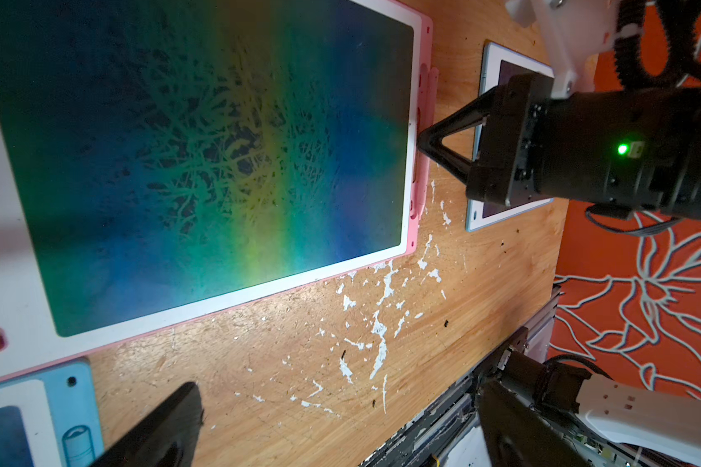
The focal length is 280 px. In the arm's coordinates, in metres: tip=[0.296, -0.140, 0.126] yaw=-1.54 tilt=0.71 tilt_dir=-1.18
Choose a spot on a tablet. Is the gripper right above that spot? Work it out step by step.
Tablet: pixel (176, 150)
Where the gripper would land: (234, 292)
Gap right in the picture ~ -0.022 m
Gap up in the picture ~ 0.080 m
Picture right, in the arm's axes = (cos(yaw), sin(yaw)) = (cos(-1.54), sin(-1.54)) = (0.031, -1.000)
Picture up, in the arm's axes = (-sin(yaw), cos(yaw)) = (1.000, 0.031)
Move = gap right * picture right + gap up * picture up = -0.022 * (0.031, -1.000) + 0.080 * (1.000, 0.031) = (0.079, 0.024) m
Goal = tip + move = (0.296, -0.140) + (0.079, 0.024) = (0.375, -0.116) m
Distance to move = sqrt(0.079**2 + 0.024**2) = 0.083 m
Lined up (within 0.02 m)? 0.083 >= 0.02, so no
